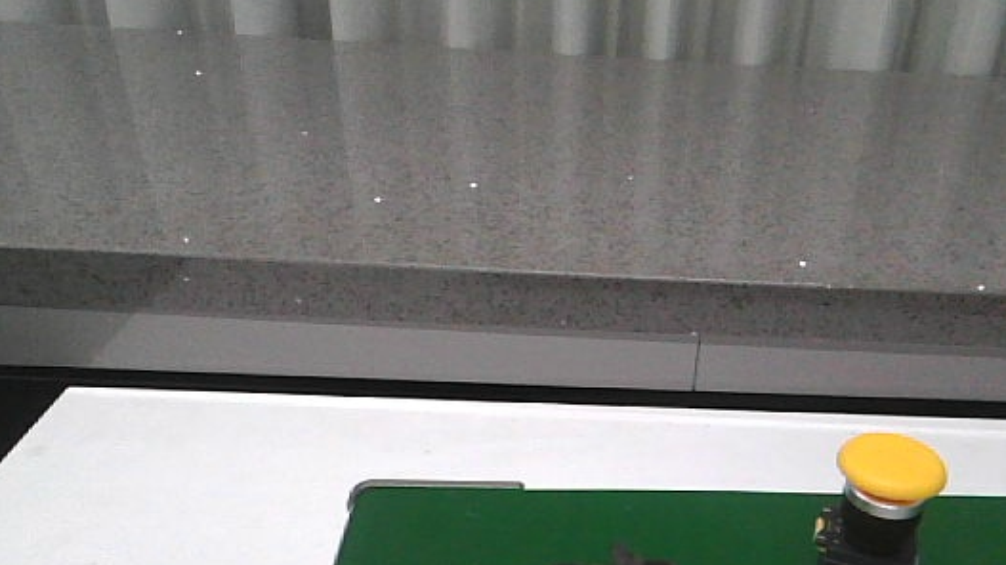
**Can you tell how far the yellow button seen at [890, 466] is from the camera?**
338 mm.

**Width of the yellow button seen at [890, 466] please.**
37 mm.

